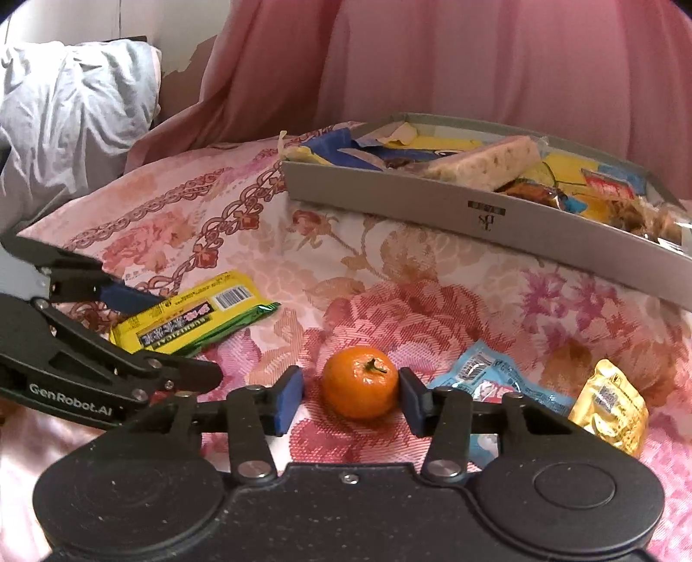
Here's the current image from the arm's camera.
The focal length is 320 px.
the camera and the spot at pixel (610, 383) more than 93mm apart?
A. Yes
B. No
A.
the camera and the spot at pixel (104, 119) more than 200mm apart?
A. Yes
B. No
A.
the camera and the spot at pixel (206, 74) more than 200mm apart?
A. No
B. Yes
B.
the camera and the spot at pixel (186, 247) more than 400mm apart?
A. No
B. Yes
A.
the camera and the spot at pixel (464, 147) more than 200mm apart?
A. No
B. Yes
B.
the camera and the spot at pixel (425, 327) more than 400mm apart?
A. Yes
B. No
B.
